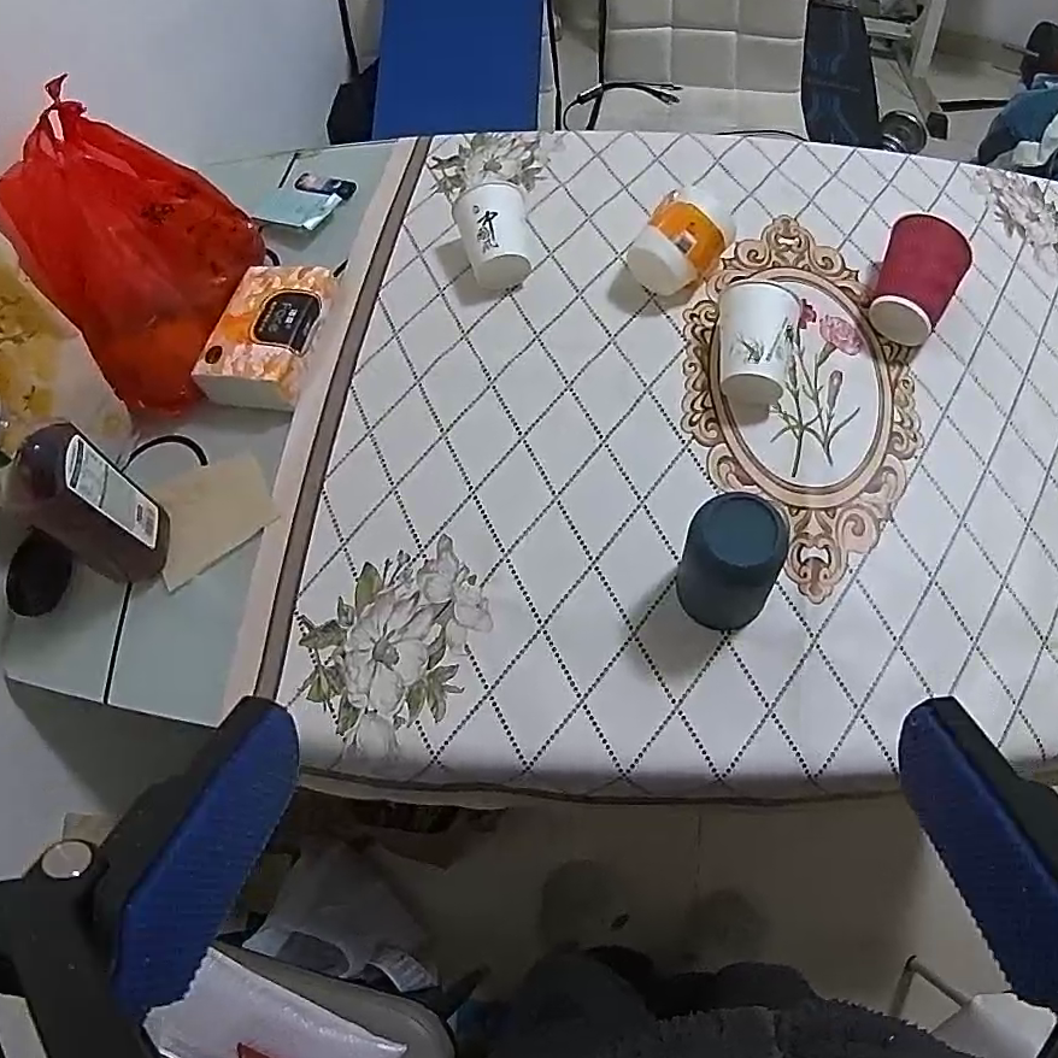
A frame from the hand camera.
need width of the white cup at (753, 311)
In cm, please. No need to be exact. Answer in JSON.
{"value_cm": 6}
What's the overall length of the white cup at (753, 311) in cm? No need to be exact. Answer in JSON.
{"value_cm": 11}
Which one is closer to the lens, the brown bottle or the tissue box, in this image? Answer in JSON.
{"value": "brown bottle"}
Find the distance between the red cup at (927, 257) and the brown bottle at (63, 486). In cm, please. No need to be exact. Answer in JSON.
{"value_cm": 75}
